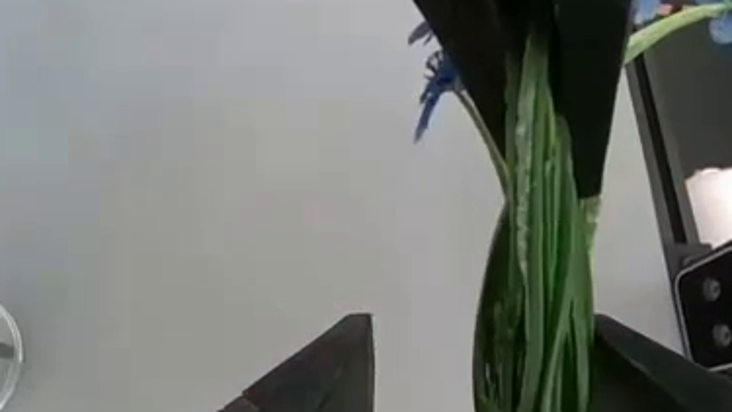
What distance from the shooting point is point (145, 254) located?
25.8 centimetres

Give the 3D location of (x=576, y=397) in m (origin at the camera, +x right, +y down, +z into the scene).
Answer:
(0.033, 0.030, 0.095)

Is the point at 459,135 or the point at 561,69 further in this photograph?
the point at 459,135

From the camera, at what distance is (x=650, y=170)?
0.954 feet

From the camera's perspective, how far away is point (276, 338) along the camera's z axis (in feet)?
0.814

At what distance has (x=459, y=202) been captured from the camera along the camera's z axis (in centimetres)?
28.0

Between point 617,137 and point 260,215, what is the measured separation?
0.171 metres

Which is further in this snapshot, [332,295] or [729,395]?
[332,295]

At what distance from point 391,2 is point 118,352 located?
20.6 cm

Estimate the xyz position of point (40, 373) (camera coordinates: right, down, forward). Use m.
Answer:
(-0.118, 0.061, 0.236)

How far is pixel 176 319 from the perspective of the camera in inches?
9.77

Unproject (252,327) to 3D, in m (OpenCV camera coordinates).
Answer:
(-0.044, 0.047, 0.249)

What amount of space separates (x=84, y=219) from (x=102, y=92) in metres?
0.060

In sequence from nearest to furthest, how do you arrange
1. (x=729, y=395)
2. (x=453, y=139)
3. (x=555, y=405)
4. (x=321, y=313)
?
(x=729, y=395) → (x=555, y=405) → (x=321, y=313) → (x=453, y=139)

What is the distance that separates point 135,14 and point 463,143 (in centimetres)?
16.3

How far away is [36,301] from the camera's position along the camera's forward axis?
24.7 cm

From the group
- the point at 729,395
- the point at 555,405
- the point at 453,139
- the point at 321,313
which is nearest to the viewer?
the point at 729,395

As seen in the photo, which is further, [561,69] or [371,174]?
[371,174]

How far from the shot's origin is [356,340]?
0.092m

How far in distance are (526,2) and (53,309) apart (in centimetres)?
21.2

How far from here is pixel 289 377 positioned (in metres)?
0.079

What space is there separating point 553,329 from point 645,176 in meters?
0.222

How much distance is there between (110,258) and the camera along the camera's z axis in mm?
257
